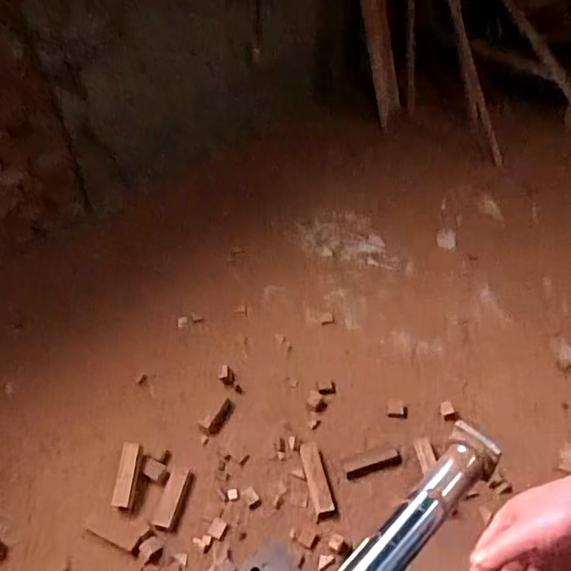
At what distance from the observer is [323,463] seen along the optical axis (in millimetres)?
1373

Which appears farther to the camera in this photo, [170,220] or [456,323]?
[170,220]

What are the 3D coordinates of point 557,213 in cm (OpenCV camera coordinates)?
(98.8, -26.1, 208.0)

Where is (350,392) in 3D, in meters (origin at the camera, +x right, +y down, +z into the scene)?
(0.168, 0.277, 1.502)

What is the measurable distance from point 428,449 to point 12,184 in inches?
56.11

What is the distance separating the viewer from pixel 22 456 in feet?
4.871

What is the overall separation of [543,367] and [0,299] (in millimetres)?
1706

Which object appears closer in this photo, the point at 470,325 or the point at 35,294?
the point at 470,325

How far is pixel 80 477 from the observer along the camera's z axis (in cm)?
133.2

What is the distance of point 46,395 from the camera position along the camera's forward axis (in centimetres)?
158.3

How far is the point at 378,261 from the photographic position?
1861mm

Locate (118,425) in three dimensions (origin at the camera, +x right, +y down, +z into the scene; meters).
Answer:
(-0.424, 0.356, 1.492)

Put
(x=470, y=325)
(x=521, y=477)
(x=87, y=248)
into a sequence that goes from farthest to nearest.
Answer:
(x=87, y=248) → (x=470, y=325) → (x=521, y=477)

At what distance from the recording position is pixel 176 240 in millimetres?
2237

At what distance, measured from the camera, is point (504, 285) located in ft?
5.571

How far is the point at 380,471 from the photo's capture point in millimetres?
1330

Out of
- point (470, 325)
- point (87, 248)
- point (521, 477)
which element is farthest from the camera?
point (87, 248)

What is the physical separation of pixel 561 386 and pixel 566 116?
40.78 inches

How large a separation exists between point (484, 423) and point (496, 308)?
1.129 ft

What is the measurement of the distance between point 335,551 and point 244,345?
59.9 cm

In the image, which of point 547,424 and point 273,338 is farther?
point 273,338

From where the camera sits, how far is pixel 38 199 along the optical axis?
1884 mm

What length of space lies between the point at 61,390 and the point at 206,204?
2.822 feet
